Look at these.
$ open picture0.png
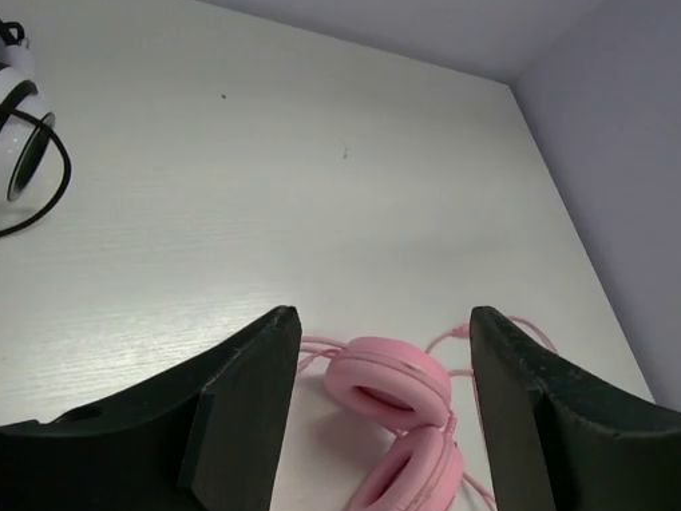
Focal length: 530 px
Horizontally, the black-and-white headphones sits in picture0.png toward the left.
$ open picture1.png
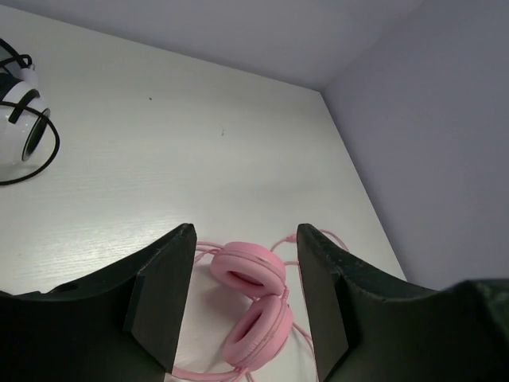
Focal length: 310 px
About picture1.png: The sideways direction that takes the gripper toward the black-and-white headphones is left.
